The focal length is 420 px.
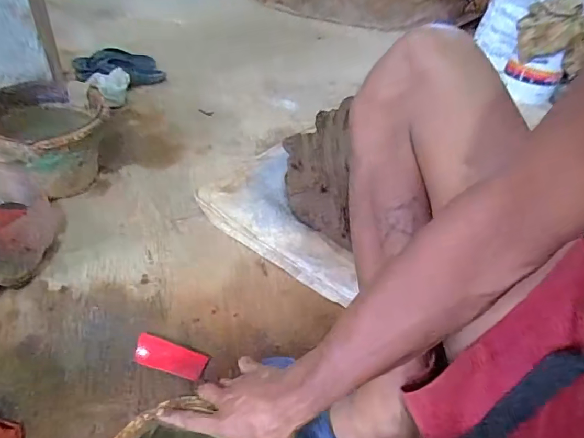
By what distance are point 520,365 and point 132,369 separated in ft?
1.562

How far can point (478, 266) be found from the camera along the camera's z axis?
0.325m

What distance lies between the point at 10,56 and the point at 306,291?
773mm

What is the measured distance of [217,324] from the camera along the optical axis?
0.659m

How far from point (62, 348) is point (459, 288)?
548 millimetres

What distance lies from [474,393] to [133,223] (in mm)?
642

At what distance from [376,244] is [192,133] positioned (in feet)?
2.519

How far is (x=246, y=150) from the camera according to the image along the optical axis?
1035 mm

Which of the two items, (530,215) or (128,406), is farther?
(128,406)

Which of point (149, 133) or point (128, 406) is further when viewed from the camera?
point (149, 133)

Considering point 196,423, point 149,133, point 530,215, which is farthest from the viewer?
point 149,133

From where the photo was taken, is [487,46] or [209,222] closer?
[209,222]

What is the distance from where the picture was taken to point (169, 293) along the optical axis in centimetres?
69.1

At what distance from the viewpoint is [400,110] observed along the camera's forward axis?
0.420m

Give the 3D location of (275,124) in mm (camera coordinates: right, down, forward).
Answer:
(-49, -253, 1150)

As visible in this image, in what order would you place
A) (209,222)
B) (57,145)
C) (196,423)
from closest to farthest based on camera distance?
(196,423), (57,145), (209,222)

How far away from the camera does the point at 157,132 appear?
3.430 ft

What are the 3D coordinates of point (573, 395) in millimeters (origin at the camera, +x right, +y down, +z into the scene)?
(223, 142, 353)

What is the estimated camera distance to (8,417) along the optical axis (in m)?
0.489

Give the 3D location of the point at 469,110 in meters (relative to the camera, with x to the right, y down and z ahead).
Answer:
(0.159, -0.097, 0.407)

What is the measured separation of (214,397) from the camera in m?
0.468

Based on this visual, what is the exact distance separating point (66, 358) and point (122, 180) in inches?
16.24

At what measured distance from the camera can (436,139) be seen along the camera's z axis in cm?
41.2
